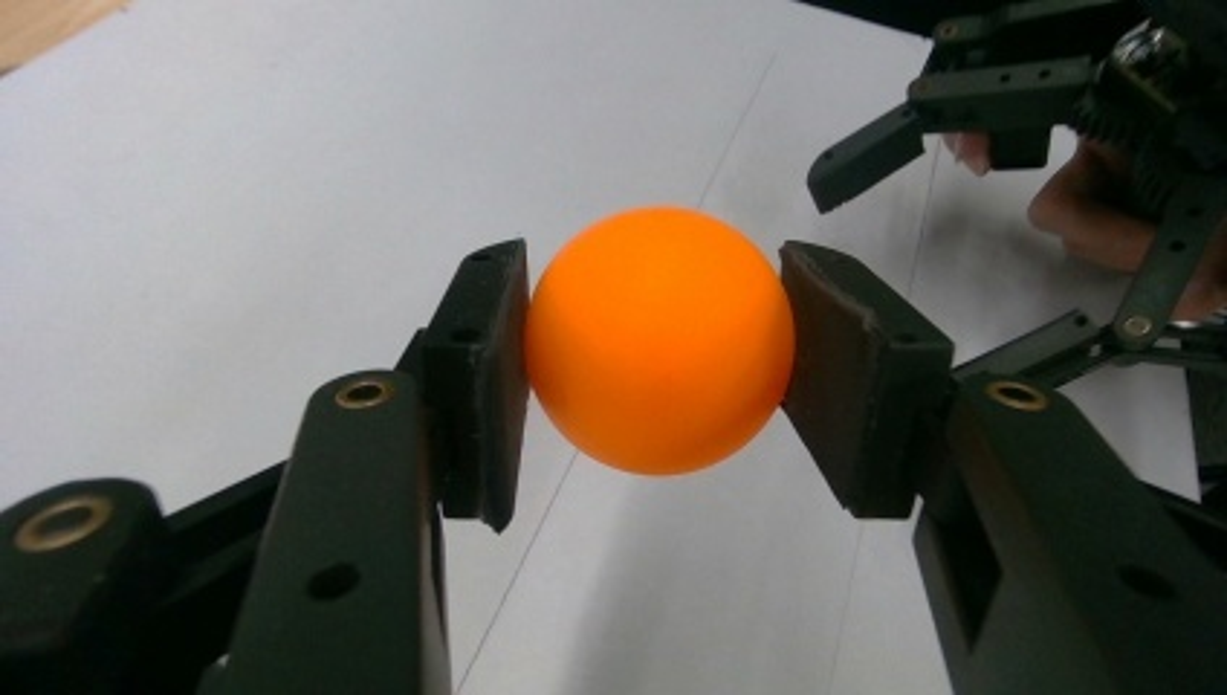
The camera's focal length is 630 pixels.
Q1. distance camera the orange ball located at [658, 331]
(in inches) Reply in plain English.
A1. The distance from the camera to the orange ball located at [658, 331] is 3.1 in.

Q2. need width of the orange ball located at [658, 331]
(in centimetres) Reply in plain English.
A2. Side to side, the width of the orange ball located at [658, 331] is about 3.8 cm.

